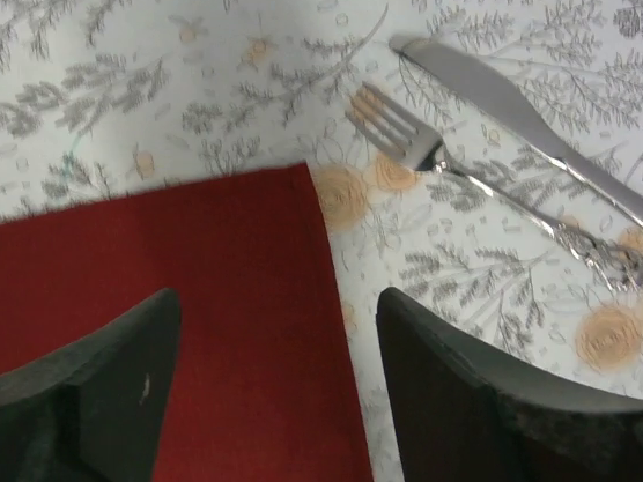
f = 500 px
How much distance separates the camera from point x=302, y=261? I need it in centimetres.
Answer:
28.5 cm.
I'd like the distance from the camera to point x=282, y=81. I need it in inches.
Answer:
10.8 in.
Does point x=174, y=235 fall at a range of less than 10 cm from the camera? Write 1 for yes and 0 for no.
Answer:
0
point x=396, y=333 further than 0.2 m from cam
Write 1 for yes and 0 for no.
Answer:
0
